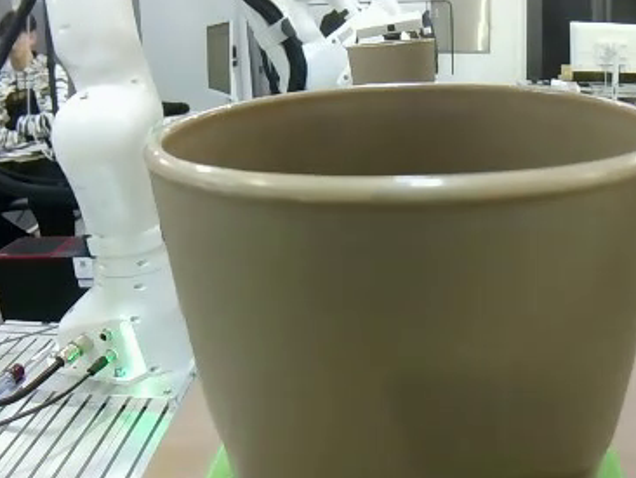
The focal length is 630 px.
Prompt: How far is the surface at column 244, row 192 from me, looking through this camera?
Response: Along the camera's viewing axis, the surface at column 244, row 192 is 0.069 m out.

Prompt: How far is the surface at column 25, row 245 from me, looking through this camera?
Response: Along the camera's viewing axis, the surface at column 25, row 245 is 2.458 m out.

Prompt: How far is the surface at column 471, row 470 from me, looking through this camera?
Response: Along the camera's viewing axis, the surface at column 471, row 470 is 0.080 m out.

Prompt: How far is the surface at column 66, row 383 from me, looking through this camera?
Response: Along the camera's viewing axis, the surface at column 66, row 383 is 0.780 m out.

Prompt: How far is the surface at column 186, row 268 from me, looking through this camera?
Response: Along the camera's viewing axis, the surface at column 186, row 268 is 0.082 m out.

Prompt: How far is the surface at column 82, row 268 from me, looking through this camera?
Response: Along the camera's viewing axis, the surface at column 82, row 268 is 2.268 m out.

